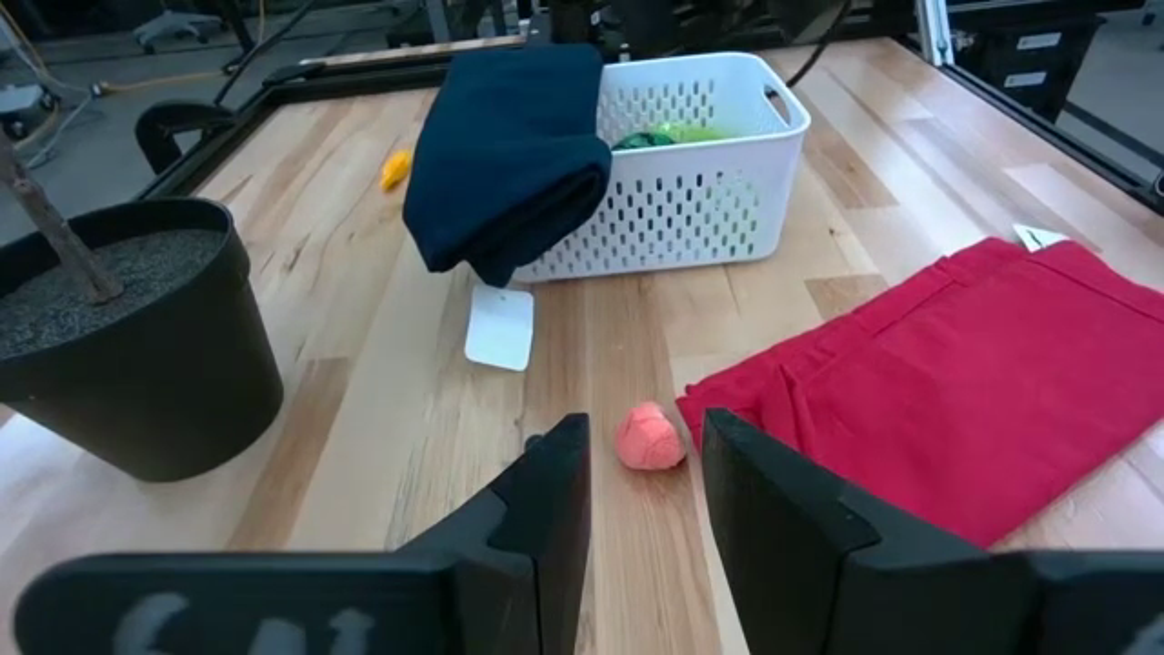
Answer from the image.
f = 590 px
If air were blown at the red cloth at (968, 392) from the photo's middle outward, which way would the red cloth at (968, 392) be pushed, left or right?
right
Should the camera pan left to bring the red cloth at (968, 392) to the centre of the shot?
no
